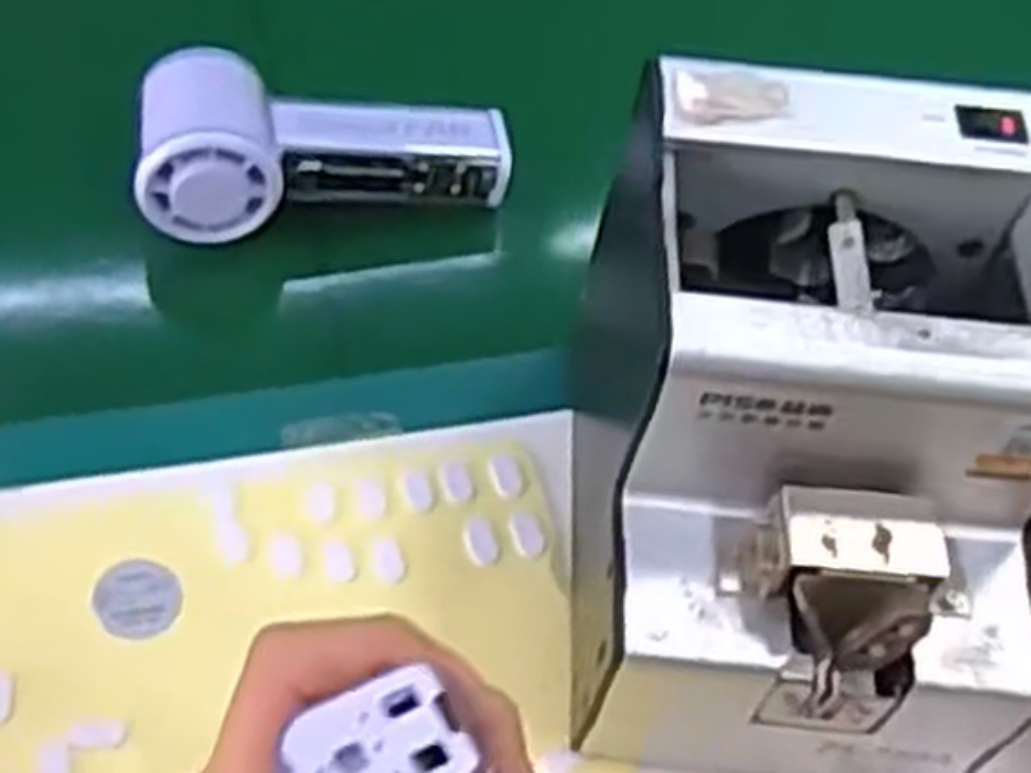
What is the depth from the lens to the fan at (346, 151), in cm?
56.3
